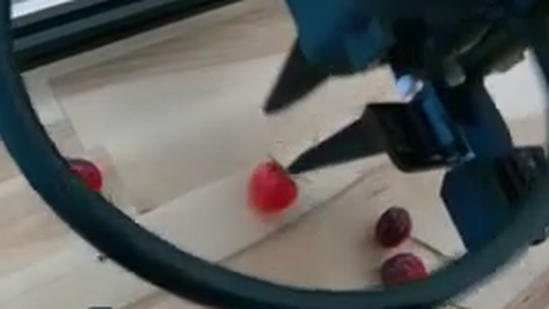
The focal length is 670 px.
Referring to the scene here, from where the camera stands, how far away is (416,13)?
20.1cm

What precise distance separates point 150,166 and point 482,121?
16.5 cm

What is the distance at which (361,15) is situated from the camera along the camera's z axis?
0.195 metres

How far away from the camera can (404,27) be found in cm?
20.2

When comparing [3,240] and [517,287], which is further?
[517,287]

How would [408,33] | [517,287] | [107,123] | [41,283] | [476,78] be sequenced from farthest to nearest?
[517,287] → [107,123] → [41,283] → [476,78] → [408,33]

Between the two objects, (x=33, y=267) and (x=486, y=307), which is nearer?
(x=33, y=267)

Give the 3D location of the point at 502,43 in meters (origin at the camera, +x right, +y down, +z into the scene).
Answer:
(0.078, -0.038, 0.245)

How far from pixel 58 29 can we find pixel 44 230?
109 mm

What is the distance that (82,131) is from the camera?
0.334 m

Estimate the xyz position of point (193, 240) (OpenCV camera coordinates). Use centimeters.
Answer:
(-4.1, 4.3, 32.5)

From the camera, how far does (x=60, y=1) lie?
35.5 centimetres

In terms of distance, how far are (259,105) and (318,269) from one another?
9.8 centimetres

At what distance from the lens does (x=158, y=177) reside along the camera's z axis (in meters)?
0.335

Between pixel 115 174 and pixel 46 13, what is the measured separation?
0.305 ft

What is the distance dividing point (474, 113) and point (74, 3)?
0.215 meters

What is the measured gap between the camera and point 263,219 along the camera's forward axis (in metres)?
0.342

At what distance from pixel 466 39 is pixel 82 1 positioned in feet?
0.694

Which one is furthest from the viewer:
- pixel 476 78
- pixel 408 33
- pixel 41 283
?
pixel 41 283

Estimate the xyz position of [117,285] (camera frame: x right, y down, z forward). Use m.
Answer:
(-0.074, 0.062, 0.302)

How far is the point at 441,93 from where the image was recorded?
0.252 meters

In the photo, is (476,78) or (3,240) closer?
(476,78)

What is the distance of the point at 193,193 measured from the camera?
1.105 ft
